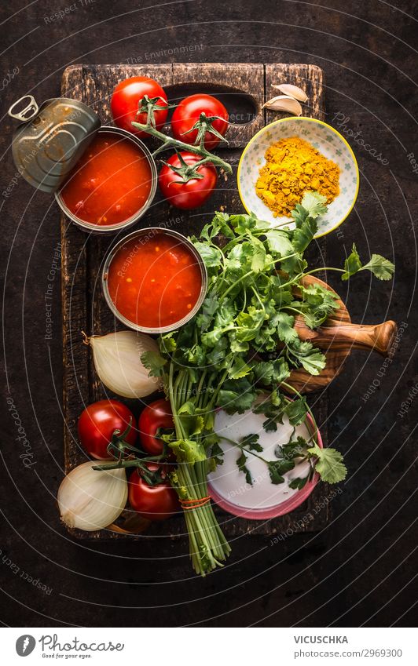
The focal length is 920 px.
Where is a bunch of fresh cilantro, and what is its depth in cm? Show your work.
Location: (246, 340)
Endpoints: (196, 565), (309, 192)
Size in pixels = sqrt((309 - 196)**2 + (565 - 192)**2) = 390 px
Real size ~ 29.7 cm
Depth = focal length * real size / size in pixels = 920 * 29.7 / 390 = 70.1 cm
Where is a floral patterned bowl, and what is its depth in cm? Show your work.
Location: (319, 142)
Endpoints: (240, 159), (358, 178)
Size in pixels = sqrt((358 - 240)**2 + (178 - 159)**2) = 120 px
Real size ~ 9.8 cm
Depth = focal length * real size / size in pixels = 920 * 9.8 / 120 = 75.1 cm
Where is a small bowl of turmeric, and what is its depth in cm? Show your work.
Location: (298, 172)
Endpoints: (239, 169), (358, 175)
Size in pixels = sqrt((358 - 239)**2 + (175 - 169)**2) = 119 px
Real size ~ 9.8 cm
Depth = focal length * real size / size in pixels = 920 * 9.8 / 119 = 75.8 cm
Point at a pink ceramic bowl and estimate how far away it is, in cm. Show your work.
Location: (273, 509)
Endpoints: (232, 514), (318, 475)
Size in pixels = sqrt((318 - 232)**2 + (514 - 475)**2) = 94 px
Real size ~ 7.6 cm
Depth = focal length * real size / size in pixels = 920 * 7.6 / 94 = 74.4 cm
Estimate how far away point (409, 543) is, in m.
0.871
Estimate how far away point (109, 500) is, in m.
0.735
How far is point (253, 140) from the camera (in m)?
0.747
